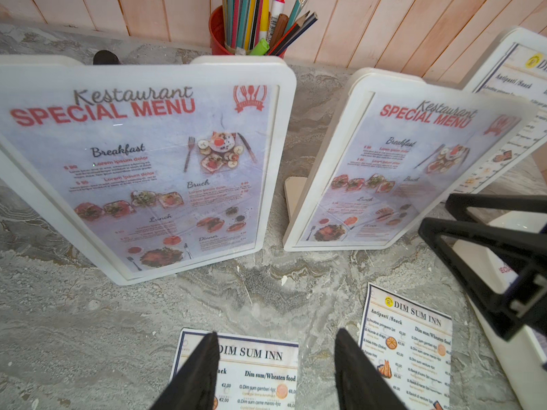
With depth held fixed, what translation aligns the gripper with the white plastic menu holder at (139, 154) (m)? 0.084 metres to the left, 0.052 metres up.
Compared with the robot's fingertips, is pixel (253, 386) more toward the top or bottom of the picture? Bottom.
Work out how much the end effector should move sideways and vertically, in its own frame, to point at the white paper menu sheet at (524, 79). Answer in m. 0.267 metres to the right, 0.094 metres up.
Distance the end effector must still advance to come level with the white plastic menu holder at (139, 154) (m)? Approx. 0.078 metres.
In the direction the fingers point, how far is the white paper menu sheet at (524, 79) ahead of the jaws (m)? Approx. 0.216 metres.
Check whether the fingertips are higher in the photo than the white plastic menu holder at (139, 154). No.
